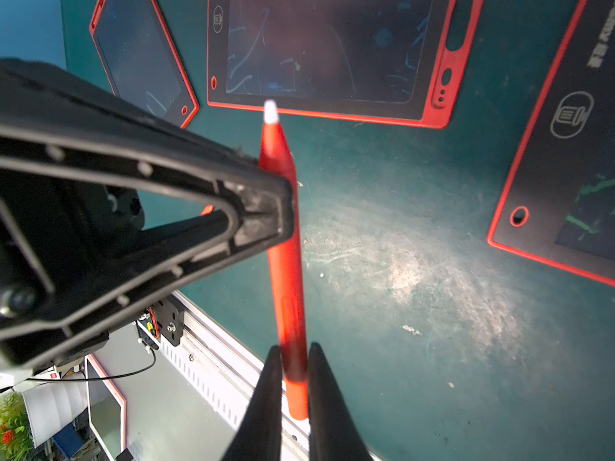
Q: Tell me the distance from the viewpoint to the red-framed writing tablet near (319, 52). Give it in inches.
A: 7.6 in from the camera.
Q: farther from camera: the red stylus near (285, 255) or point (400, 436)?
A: Point (400, 436) is further.
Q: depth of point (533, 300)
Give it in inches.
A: Close to 6.6 in.
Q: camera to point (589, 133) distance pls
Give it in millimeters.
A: Depth: 139 mm.
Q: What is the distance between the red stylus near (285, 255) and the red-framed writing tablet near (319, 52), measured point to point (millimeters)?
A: About 178 mm, straight-line.
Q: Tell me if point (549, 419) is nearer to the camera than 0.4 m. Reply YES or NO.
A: YES
